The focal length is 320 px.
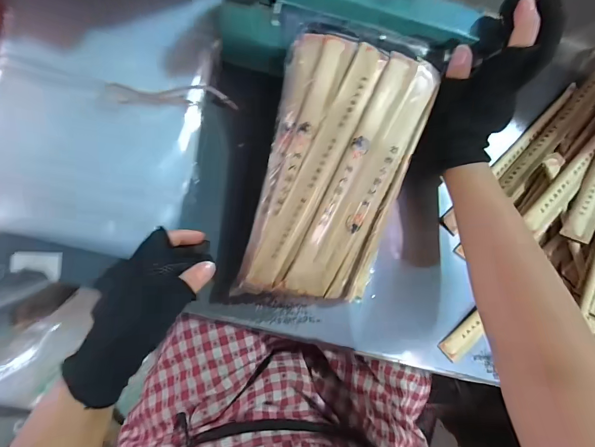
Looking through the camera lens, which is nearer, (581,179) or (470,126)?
(470,126)

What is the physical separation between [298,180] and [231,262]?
0.145 meters

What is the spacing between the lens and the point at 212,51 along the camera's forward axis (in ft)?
1.223

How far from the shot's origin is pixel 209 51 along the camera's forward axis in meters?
0.373

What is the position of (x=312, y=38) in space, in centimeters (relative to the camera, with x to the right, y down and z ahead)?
(1.4, -17.8, 30.9)

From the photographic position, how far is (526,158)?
406 millimetres

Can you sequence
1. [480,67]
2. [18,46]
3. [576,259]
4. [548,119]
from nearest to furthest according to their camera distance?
[480,67] < [18,46] < [576,259] < [548,119]

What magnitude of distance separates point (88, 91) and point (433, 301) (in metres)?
0.467

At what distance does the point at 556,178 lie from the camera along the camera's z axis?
39.7 centimetres

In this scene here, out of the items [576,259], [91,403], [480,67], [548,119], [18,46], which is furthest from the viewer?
[548,119]

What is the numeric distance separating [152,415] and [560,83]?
66.7 cm

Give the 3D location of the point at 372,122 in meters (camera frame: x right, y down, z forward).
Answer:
(0.074, -0.099, 0.315)

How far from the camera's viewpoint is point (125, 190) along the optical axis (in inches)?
13.87

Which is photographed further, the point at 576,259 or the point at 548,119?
the point at 548,119

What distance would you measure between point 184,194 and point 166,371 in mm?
220

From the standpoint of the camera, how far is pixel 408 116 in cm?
32.2

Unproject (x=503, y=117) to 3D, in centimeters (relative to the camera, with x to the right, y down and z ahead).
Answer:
(21.6, -11.0, 33.6)

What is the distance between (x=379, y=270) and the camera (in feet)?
1.344

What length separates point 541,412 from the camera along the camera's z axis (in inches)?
9.85

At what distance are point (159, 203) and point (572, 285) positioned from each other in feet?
1.613

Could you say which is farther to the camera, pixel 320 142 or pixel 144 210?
pixel 144 210

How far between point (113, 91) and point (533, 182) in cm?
52.1

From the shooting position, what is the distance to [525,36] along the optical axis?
0.271 metres
